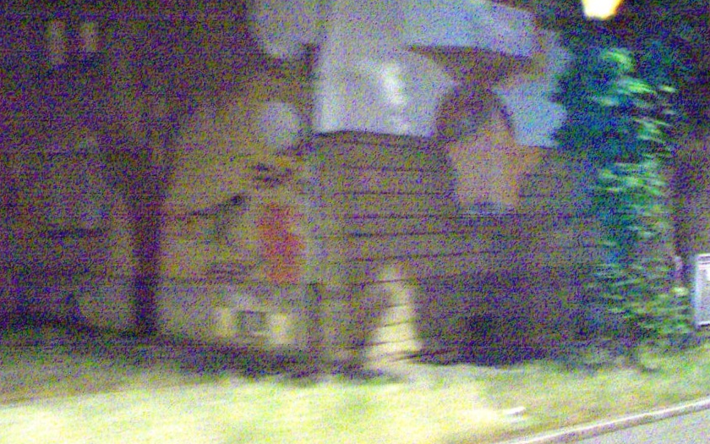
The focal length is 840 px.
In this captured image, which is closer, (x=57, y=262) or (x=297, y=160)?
(x=297, y=160)

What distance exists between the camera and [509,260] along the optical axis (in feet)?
43.5

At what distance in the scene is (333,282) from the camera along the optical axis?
1087 cm

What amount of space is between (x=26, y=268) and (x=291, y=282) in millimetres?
8906

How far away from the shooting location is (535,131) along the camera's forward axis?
13.8m

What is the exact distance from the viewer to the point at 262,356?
10.3 meters

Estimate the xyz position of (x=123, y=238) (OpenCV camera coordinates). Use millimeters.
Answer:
(-4145, 294, 14726)

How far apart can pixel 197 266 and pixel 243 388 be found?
4.93 meters

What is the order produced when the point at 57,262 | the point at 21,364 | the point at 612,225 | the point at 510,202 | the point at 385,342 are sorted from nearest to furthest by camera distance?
the point at 21,364
the point at 612,225
the point at 385,342
the point at 510,202
the point at 57,262

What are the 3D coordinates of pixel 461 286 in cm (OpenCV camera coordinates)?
(151, 90, 1224)

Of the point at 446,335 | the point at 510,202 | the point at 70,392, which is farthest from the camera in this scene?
the point at 510,202

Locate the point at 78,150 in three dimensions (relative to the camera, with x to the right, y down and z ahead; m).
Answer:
(-5.36, -1.33, 15.88)

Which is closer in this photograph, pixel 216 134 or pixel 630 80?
pixel 630 80

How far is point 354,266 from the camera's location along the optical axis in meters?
10.8

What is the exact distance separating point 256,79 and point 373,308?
3.58m

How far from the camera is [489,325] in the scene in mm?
12852

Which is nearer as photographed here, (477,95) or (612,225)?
(612,225)

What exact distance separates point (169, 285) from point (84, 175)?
3627 millimetres

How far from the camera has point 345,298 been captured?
10651 mm

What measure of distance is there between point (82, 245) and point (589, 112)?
9975 millimetres

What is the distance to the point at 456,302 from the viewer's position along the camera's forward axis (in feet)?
39.8

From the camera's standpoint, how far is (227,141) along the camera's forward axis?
12476 mm

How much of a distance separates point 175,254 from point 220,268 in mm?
1280
